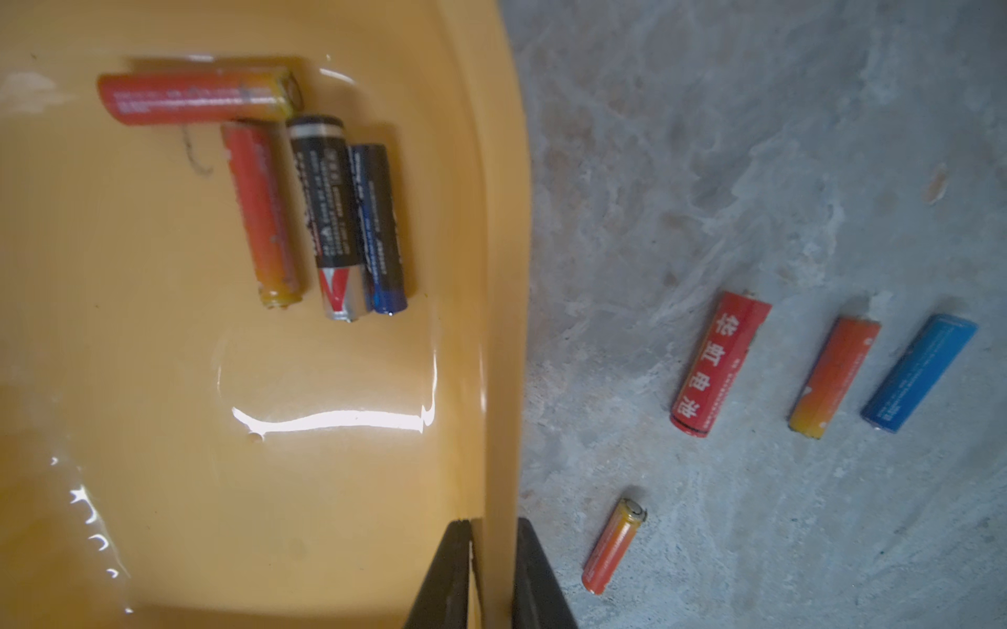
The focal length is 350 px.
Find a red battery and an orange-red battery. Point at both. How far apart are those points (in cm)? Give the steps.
Red battery: pixel (742, 313), depth ≈ 11.5 cm
Orange-red battery: pixel (246, 136), depth ≈ 9.5 cm
Difference across the image ≈ 15.4 cm
Depth difference = 11.5 - 9.5 = 2.0 cm
Distance = sqrt(difference across the image^2 + depth difference^2) = sqrt(15.4^2 + 2.0^2) = 15.5 cm
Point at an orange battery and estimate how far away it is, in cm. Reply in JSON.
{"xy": [855, 333], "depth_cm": 12.4}
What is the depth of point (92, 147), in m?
0.098
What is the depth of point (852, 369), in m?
0.127
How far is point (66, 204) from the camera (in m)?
0.102
